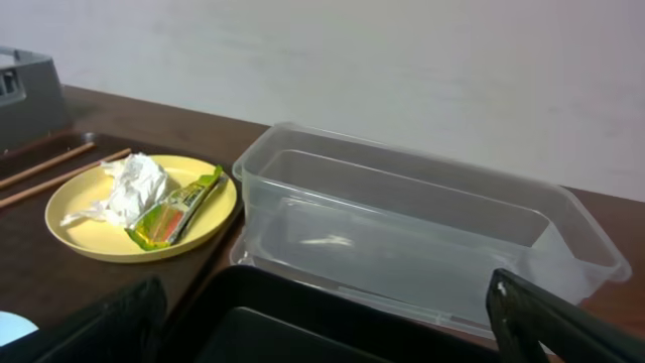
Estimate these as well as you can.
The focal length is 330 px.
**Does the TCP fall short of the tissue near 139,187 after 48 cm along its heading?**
no

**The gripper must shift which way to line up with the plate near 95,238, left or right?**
left

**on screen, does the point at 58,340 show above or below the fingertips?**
below

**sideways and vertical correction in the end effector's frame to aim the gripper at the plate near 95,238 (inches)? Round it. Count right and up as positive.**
(-9, -4)

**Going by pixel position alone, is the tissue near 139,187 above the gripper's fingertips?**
yes

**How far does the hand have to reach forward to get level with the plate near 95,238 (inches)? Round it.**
7

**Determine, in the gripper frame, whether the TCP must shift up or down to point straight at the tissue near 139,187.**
down

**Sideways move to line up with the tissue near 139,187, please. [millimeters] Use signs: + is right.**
-195

